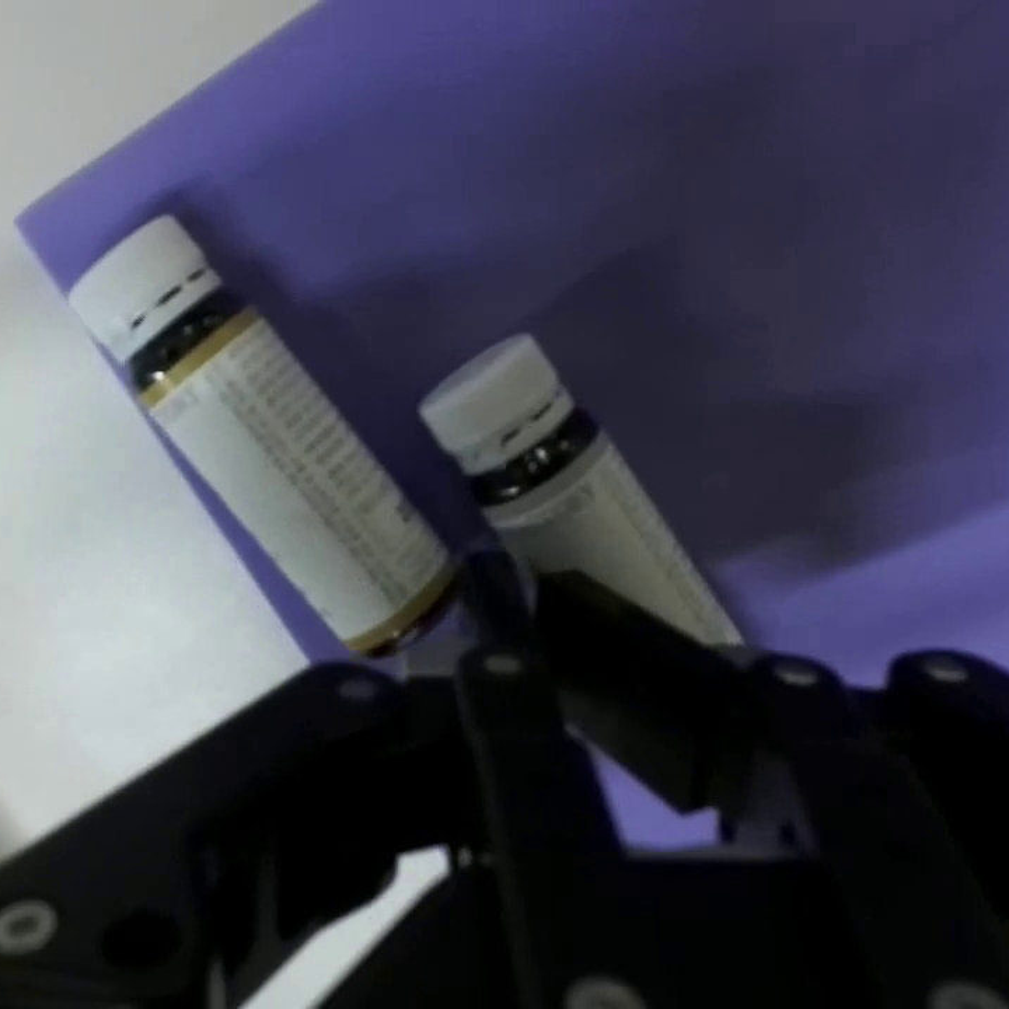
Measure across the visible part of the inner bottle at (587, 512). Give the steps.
Physical size ~ 2.2 cm
Opposite edges: (519, 559), (636, 480)
Apparent size = sqrt((636 - 519)**2 + (559 - 480)**2) = 141 px
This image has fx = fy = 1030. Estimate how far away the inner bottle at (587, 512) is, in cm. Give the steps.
Depth = focal length * physical size / apparent size = 1030 * 2.2 / 141 = 16.1 cm
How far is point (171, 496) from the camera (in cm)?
18.8
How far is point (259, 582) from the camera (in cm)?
19.0
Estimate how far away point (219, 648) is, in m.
0.196
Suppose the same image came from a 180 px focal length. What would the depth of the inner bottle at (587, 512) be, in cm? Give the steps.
Depth = focal length * physical size / apparent size = 180 * 2.2 / 141 = 2.8 cm
